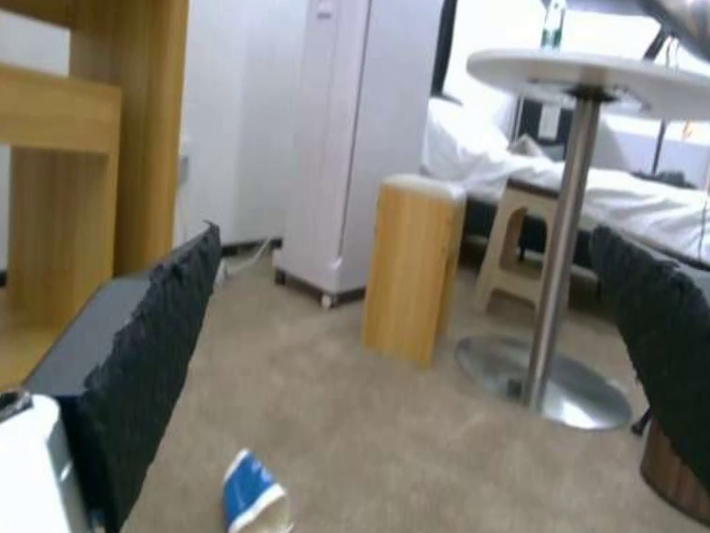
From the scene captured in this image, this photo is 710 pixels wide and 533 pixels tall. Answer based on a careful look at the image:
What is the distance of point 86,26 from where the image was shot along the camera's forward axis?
0.97 metres

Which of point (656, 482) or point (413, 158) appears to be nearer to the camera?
point (656, 482)

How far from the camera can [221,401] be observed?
3.329 feet

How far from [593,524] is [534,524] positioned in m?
0.13

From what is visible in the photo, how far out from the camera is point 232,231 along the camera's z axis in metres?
1.92

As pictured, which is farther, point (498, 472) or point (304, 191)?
point (304, 191)

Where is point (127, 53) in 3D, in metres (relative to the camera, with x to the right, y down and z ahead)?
(-0.448, -0.316, 0.901)

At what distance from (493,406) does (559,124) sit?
388.5 centimetres

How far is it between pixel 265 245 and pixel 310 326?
2.304 feet

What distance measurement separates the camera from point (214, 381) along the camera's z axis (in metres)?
1.08

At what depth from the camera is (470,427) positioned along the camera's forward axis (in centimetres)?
110.6

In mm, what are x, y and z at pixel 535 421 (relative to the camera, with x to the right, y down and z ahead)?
(472, 303, 1181)

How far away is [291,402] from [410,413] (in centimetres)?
28.9

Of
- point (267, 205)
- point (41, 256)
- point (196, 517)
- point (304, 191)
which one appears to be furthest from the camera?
point (267, 205)

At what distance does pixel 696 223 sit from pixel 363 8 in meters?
1.66

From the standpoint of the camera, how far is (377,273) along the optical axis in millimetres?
1364

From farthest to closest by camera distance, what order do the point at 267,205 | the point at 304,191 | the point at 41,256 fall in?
the point at 267,205 → the point at 304,191 → the point at 41,256

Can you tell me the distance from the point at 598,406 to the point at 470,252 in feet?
5.14

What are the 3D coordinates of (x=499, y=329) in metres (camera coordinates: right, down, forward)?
(0.567, 0.185, 1.775)

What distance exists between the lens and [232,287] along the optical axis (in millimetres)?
1635

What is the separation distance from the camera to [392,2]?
4.857 ft

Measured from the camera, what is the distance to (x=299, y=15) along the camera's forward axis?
1.97 m

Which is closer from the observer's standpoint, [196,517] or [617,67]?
[196,517]
